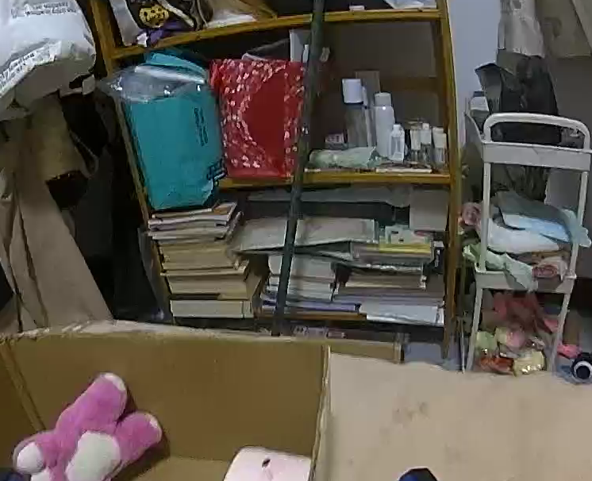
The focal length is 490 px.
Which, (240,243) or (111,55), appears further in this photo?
(240,243)

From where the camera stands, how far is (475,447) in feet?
1.099

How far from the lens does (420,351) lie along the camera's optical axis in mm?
1092

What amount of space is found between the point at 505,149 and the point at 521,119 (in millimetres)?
59

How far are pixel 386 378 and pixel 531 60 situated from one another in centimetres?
61.0

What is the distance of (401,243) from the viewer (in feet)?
3.421

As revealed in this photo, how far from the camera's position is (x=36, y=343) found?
311 millimetres

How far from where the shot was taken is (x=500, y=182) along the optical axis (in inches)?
38.84

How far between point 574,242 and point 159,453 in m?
0.801

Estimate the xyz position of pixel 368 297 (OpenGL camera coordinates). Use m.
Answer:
(0.165, -0.124, -1.098)

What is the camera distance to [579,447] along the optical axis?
0.320 metres

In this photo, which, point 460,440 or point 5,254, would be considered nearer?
point 460,440

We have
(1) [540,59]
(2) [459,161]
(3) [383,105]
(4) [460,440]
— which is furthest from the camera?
(3) [383,105]

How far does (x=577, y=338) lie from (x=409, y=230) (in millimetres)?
519

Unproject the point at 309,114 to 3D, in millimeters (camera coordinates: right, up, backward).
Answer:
(29, 231, -880)

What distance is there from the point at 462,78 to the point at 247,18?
0.517 meters

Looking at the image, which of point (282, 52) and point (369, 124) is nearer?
point (282, 52)

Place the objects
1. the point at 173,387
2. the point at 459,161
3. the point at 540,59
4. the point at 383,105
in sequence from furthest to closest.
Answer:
the point at 383,105 → the point at 459,161 → the point at 540,59 → the point at 173,387

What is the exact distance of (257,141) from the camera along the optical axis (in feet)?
3.217

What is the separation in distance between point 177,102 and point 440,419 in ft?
2.492

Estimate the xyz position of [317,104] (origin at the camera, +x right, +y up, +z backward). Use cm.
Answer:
(5.1, 28.9, -101.4)

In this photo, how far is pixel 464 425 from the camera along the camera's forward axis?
357mm

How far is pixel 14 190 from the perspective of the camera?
96.2 cm
